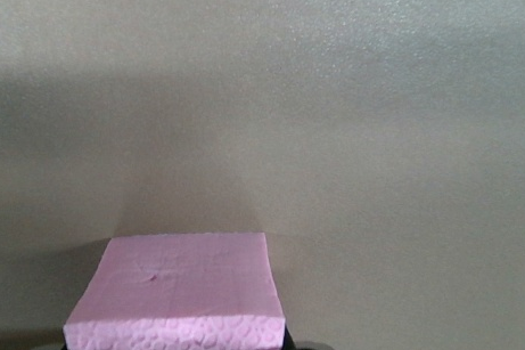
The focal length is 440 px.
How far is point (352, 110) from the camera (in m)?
0.164
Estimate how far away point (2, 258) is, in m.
0.173
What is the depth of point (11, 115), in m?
0.161
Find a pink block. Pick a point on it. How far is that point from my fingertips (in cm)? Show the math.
Where the fingertips would meet: at (185, 317), depth ~ 16.4 cm
Pink block: at (174, 328), depth ~ 11.3 cm
Ahead = object depth - fingertip depth = 11.3 - 16.4 = -5.1 cm
Right of the fingertips ~ 0.1 cm
Down from the fingertips ~ -1.6 cm
Straight-line distance = sqrt(ahead**2 + right**2 + down**2) = sqrt((-5.1)**2 + 0.1**2 + (-1.6)**2) = 5.3 cm
